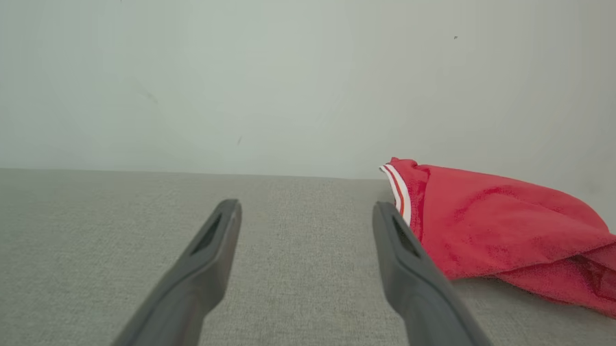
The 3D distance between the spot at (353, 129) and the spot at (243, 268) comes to 39.0 cm.
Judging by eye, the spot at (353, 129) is 62.6 cm from the camera.
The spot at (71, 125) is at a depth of 64.3 cm.
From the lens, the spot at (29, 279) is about 27.3 cm away.
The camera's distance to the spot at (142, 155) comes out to 66.4 cm.
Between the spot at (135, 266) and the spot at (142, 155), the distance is 42.6 cm.
